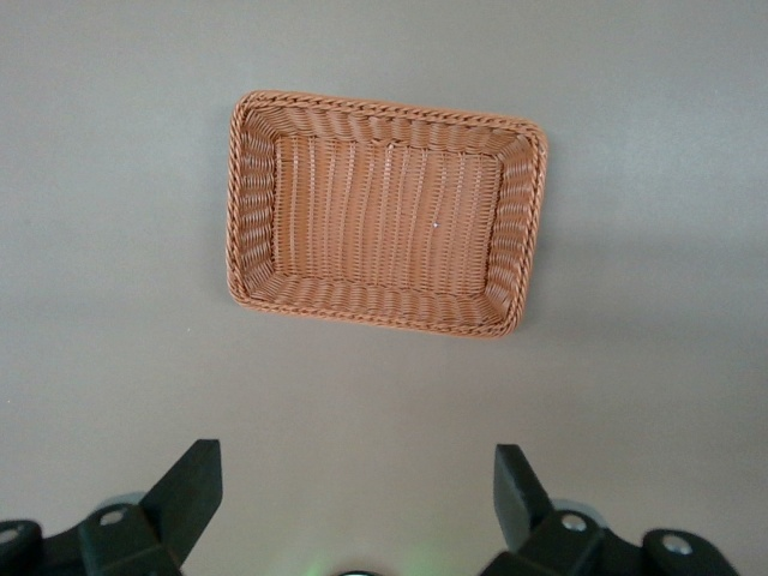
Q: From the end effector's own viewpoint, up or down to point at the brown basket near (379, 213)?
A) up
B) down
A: A) up
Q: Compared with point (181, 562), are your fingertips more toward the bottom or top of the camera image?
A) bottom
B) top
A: B) top
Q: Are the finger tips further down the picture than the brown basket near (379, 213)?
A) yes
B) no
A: A) yes
